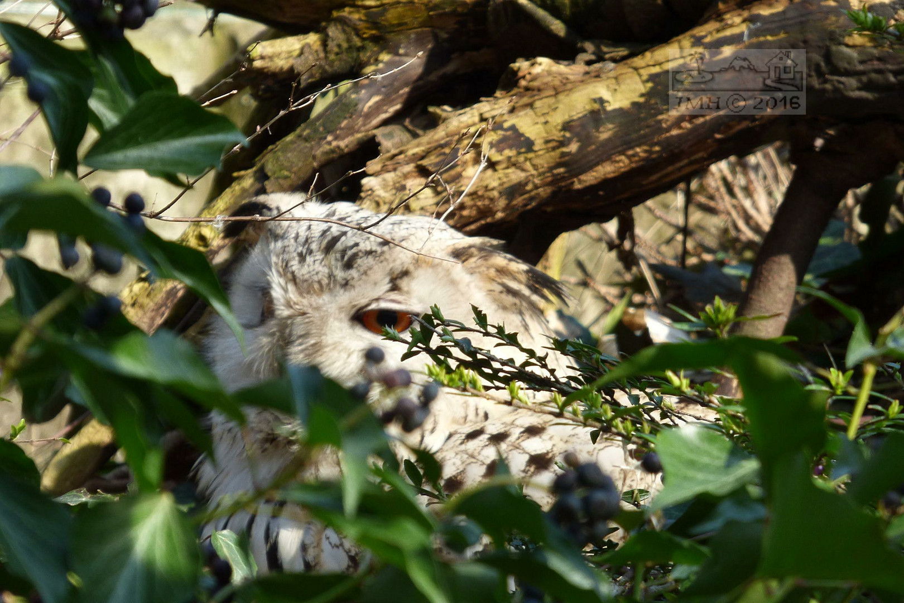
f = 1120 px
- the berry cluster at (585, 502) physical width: 0.035m
